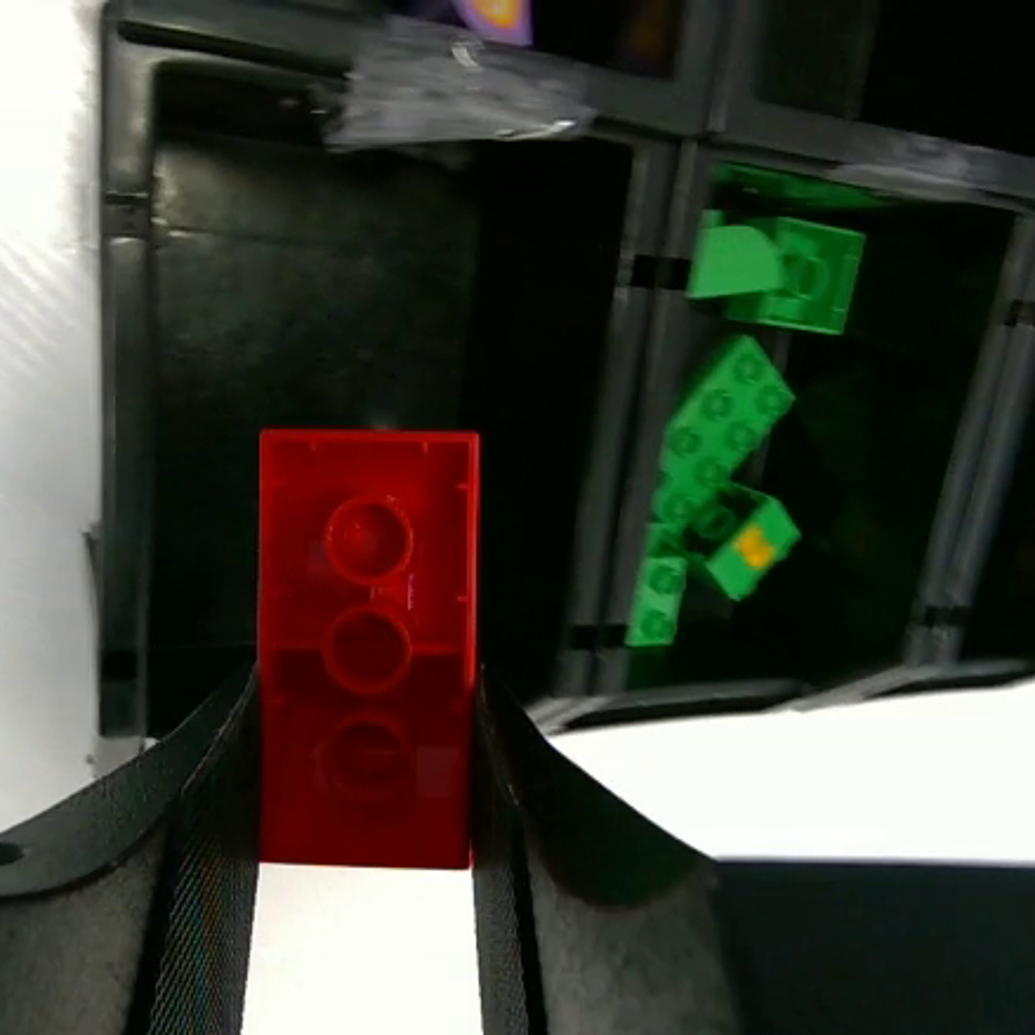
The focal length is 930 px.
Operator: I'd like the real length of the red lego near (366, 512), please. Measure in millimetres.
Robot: 62 mm
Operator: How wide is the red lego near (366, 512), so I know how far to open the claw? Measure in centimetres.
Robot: 3.1 cm
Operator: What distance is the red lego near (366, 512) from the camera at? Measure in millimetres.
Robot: 132 mm
